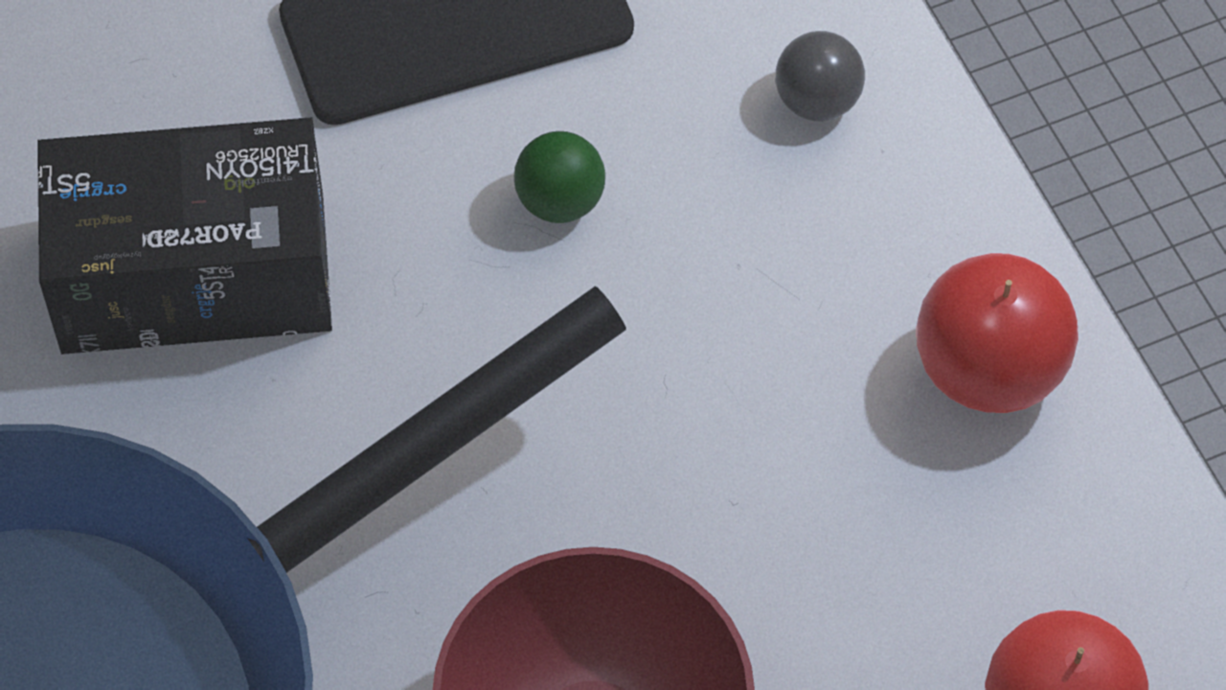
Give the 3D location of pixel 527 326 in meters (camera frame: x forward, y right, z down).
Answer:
(1.298, -0.037, -0.008)

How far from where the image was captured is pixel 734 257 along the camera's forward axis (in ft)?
4.32

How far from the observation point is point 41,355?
129.0 centimetres

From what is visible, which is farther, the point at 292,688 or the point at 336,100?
the point at 336,100

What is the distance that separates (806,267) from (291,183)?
0.23 m

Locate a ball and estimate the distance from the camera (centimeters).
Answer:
(820, 76), 132.0 centimeters

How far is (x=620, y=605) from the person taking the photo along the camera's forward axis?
1210mm

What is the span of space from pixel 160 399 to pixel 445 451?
5.64 inches

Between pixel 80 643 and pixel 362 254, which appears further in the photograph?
pixel 362 254

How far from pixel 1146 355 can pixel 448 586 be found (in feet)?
3.59

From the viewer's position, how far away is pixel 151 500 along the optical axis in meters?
1.23

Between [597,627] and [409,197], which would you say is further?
[409,197]

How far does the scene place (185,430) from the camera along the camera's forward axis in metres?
1.27

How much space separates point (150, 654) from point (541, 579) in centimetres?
16.1

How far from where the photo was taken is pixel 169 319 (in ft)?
4.18

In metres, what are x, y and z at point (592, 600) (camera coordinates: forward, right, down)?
(1.210, -0.008, 0.102)

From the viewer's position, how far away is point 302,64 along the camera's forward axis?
1.35 m

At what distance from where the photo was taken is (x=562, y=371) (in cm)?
121.9
